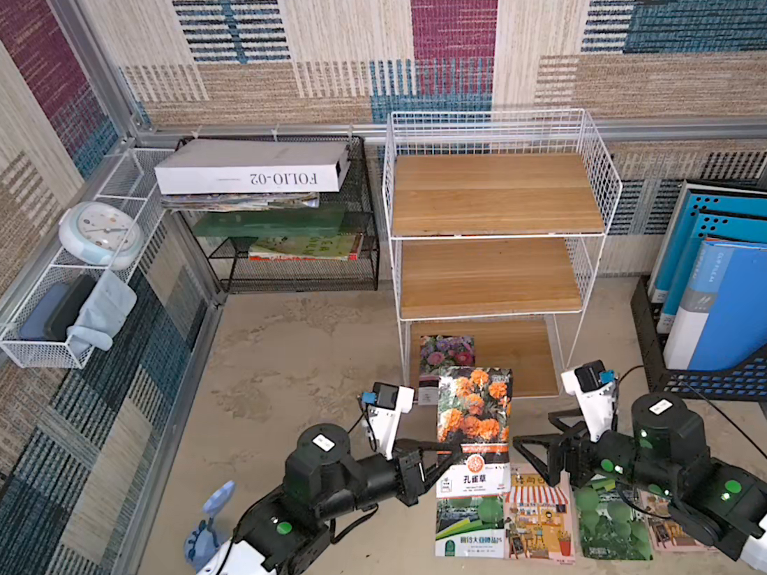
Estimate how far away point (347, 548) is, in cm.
86.1
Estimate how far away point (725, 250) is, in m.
0.846
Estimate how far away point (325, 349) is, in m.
1.128
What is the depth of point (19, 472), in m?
0.705
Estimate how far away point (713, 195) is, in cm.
93.4
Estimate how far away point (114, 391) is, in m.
0.901
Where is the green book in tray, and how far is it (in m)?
(325, 222), 1.033 m
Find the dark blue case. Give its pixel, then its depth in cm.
(57, 308), 66.2 cm
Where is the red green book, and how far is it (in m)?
(330, 247), 1.028 m
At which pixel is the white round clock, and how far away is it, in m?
(102, 234), 0.765 m
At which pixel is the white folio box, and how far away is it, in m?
(189, 165), 0.841 m
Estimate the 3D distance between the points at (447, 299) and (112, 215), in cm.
51.8
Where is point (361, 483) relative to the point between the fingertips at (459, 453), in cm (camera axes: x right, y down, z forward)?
-11.8, 1.7, -8.1
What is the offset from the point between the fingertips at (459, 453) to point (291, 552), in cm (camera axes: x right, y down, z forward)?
-17.8, 6.6, -16.1
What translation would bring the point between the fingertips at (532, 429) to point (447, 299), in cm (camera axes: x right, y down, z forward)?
-11.7, -19.0, 13.5
